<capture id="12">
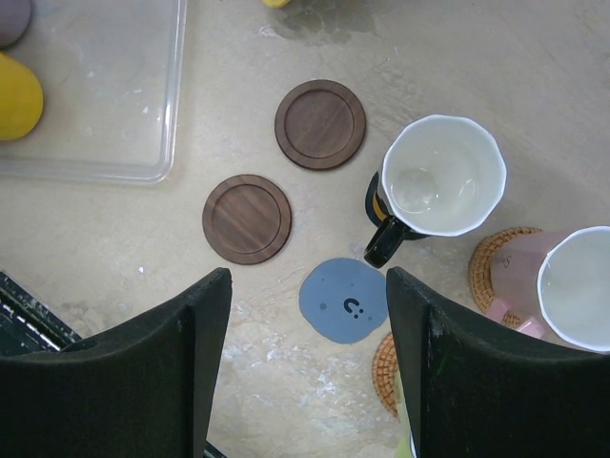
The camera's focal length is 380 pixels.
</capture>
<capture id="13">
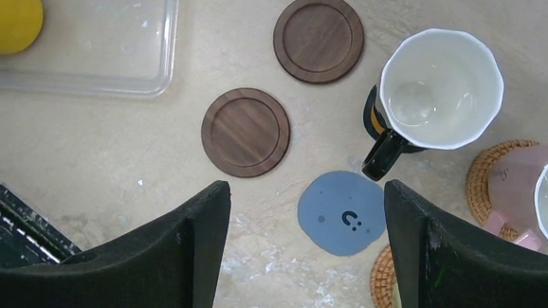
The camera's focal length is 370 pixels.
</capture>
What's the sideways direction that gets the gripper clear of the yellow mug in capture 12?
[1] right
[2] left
[1] right
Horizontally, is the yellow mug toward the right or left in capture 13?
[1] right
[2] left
[2] left
